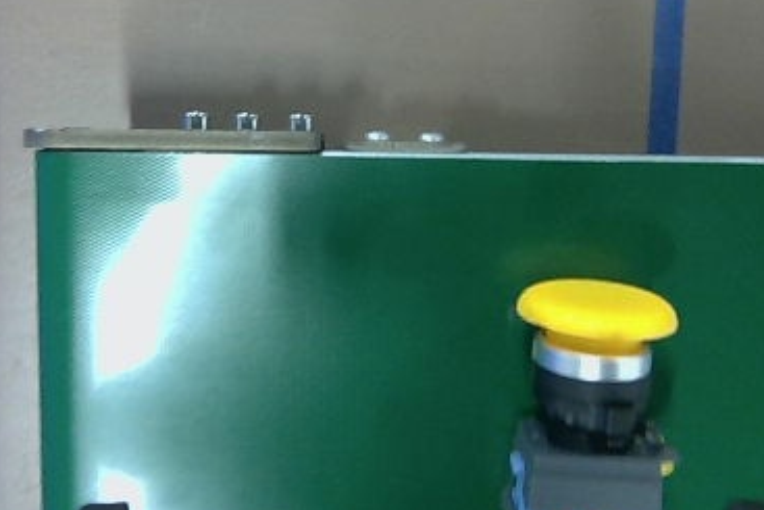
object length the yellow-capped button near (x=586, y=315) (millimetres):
41
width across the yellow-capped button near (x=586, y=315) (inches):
0.8
